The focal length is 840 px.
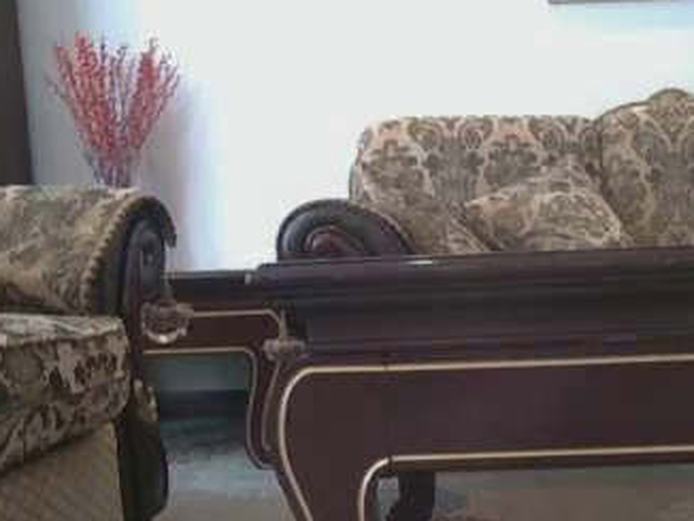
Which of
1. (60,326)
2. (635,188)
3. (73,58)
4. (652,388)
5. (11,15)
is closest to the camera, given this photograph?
(652,388)

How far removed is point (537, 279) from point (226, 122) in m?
2.364

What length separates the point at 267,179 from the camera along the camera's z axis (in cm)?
300.4

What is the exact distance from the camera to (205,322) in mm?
2157

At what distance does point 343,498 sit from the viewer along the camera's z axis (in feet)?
2.754

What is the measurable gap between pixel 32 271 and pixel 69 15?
1909mm

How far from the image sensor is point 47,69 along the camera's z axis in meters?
3.102

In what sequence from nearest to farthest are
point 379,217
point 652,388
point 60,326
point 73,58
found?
point 652,388, point 60,326, point 379,217, point 73,58

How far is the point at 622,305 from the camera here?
0.791 m

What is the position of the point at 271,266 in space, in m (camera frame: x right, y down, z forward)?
(-0.069, 0.008, 0.809)

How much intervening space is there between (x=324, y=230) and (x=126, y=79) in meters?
1.264

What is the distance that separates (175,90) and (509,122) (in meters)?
1.172

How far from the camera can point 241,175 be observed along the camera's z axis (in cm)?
301.6

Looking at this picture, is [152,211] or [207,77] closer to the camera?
[152,211]

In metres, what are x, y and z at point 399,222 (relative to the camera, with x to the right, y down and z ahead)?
(0.133, -0.091, 2.102)

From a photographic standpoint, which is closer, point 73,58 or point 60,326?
point 60,326

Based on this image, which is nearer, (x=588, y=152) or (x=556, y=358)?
(x=556, y=358)

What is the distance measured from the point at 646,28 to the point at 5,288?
7.411 feet

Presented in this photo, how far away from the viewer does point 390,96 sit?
295.2 centimetres

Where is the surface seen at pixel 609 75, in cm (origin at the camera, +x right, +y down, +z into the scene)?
(89.3, -62.4, 285.7)

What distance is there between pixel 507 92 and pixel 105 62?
1315 millimetres

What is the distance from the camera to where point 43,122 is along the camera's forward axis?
310.3 cm

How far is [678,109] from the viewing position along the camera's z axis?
259.6cm
